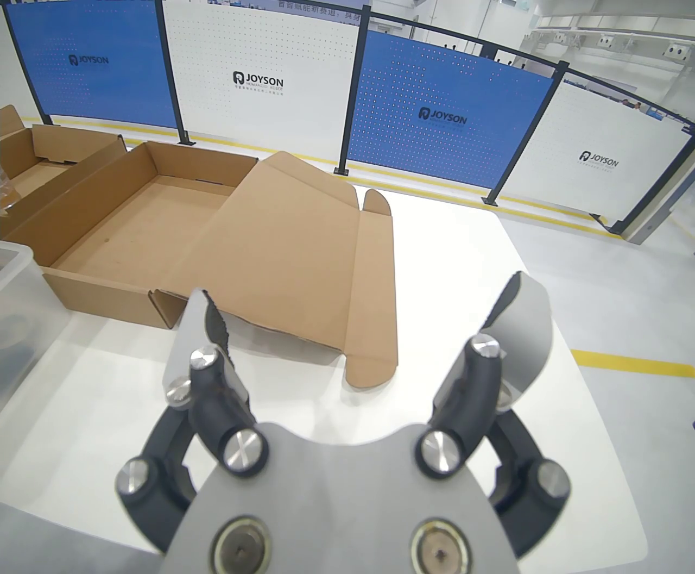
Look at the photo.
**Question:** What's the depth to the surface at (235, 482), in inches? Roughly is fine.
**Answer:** Approx. 2 inches

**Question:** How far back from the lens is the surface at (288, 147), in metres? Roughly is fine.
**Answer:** Approx. 2.39 metres

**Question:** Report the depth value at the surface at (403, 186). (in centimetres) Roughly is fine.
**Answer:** Approx. 240 centimetres

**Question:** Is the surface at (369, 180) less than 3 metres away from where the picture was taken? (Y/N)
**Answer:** Y

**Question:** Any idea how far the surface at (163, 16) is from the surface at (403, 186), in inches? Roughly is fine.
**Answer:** Approx. 90 inches

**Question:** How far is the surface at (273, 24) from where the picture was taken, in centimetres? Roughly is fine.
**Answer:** Approx. 174 centimetres

